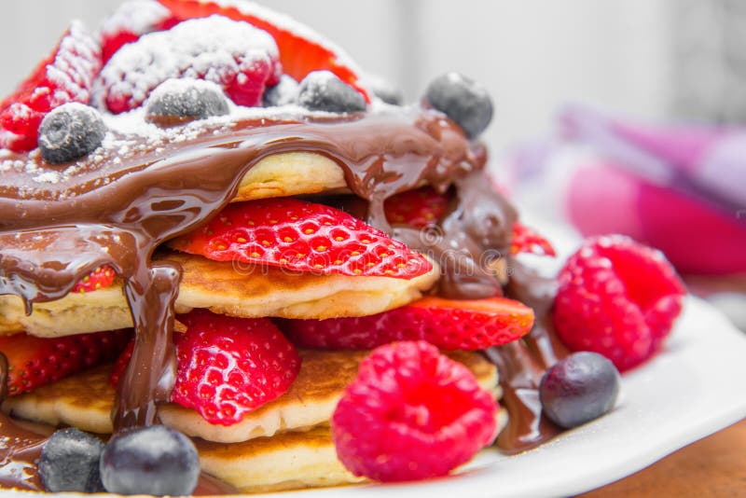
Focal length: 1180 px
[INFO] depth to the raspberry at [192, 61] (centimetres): 16.9
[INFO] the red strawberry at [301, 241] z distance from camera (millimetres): 156
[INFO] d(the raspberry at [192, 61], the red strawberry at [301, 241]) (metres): 0.033
